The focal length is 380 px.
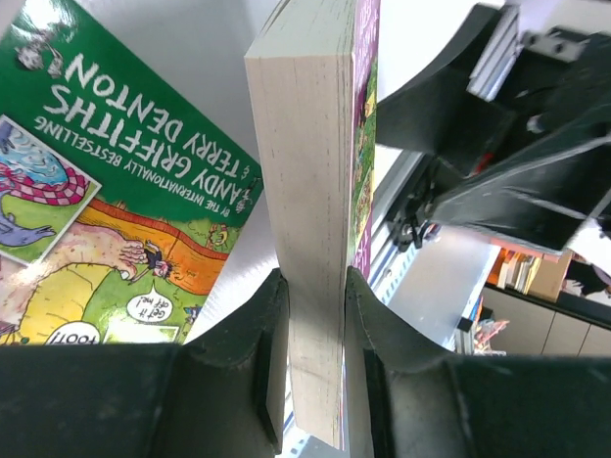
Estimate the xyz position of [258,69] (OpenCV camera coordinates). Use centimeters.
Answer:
(-1.1, -3.5, 8.5)

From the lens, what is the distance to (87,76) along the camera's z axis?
0.134m

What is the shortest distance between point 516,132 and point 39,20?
24.9 centimetres

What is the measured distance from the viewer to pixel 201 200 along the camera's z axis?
18.7cm

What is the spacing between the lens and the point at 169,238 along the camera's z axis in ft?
0.589

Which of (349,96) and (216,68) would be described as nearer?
(349,96)

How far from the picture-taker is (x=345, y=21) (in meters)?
0.096

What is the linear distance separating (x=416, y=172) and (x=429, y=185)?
25 mm

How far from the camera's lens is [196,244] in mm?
193

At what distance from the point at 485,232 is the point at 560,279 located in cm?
441.6

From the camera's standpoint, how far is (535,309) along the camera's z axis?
401.6cm

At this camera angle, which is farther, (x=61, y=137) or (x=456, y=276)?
(x=456, y=276)

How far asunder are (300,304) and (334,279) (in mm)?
22

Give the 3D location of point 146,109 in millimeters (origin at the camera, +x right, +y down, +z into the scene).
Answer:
(-63, -48, 153)

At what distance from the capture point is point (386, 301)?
462mm

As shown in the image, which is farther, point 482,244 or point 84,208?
point 482,244

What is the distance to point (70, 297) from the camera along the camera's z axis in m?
0.151

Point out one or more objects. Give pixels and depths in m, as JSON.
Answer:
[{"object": "green book", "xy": [122, 179], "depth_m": 0.154}, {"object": "purple book", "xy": [306, 140], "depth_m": 0.093}]
